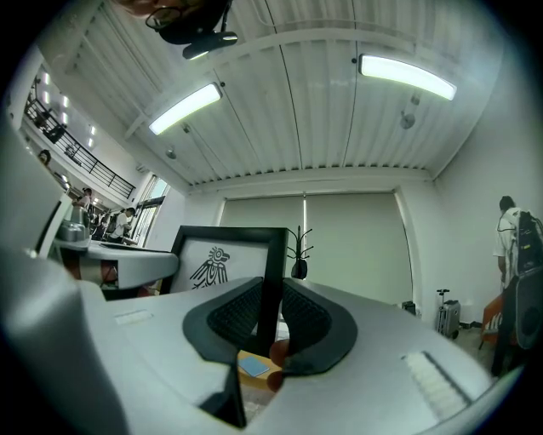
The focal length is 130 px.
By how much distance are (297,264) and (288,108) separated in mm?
1821

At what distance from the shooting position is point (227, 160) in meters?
2.124

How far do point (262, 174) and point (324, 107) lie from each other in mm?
1535

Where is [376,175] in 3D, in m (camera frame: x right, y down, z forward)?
(1.753, -0.688, 1.713)

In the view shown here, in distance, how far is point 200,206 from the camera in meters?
2.687

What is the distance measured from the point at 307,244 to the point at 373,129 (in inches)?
75.05

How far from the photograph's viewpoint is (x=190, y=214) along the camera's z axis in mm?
2707

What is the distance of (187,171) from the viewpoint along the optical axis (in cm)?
245.7

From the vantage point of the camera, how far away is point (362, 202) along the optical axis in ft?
6.245

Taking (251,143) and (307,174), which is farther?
(307,174)

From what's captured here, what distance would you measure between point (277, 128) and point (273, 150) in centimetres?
38.5

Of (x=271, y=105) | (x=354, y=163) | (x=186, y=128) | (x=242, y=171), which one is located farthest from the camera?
(x=242, y=171)

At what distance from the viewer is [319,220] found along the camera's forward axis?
2.013 metres

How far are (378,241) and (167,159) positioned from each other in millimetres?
4138

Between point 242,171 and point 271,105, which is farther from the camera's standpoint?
point 242,171

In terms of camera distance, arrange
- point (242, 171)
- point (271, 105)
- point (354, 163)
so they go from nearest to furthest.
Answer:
1. point (271, 105)
2. point (354, 163)
3. point (242, 171)

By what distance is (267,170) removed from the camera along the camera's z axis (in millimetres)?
2299

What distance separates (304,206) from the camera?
7.172 ft

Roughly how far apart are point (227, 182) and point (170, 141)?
1346 mm

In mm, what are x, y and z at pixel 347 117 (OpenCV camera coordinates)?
(925, -1221, 1168)

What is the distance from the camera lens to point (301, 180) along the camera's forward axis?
7.016 ft

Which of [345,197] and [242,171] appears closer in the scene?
[345,197]

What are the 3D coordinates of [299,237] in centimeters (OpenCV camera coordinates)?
(32.8, 24.4, 149.5)
